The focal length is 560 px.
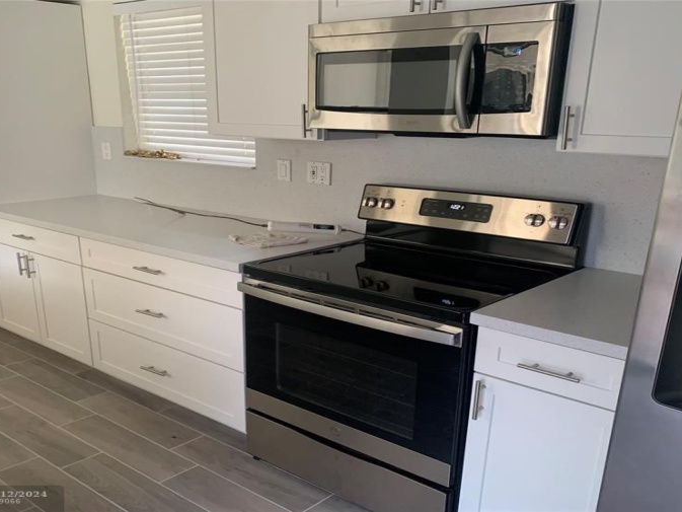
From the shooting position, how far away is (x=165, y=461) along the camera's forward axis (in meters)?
2.25

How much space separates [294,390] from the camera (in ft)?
6.60

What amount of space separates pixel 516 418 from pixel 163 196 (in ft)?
8.08

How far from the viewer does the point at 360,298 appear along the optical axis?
173cm

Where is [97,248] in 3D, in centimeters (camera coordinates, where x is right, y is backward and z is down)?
(-115, -261, -3)

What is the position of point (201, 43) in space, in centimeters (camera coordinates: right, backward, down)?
(-75, -299, -114)

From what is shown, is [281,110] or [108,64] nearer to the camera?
[281,110]

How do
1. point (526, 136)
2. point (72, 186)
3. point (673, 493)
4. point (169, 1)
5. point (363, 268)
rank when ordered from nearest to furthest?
1. point (673, 493)
2. point (526, 136)
3. point (363, 268)
4. point (169, 1)
5. point (72, 186)

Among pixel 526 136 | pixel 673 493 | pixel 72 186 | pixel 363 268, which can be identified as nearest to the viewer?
pixel 673 493

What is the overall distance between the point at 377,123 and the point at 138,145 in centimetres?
202

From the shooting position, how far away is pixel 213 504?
2018 mm

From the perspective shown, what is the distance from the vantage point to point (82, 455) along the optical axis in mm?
2277

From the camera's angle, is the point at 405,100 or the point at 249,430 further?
the point at 249,430

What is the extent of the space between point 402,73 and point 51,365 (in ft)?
8.28

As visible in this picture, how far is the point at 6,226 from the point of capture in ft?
10.2

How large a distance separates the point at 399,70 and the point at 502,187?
1.94 ft

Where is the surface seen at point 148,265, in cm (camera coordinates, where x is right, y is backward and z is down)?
(-84, -241, 4)

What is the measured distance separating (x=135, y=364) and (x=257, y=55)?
1.52m

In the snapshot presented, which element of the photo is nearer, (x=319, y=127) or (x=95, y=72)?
(x=319, y=127)

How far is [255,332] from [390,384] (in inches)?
23.0

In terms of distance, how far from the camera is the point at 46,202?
11.1 feet

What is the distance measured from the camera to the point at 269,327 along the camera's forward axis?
2.02 meters

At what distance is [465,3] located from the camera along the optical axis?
68.5 inches
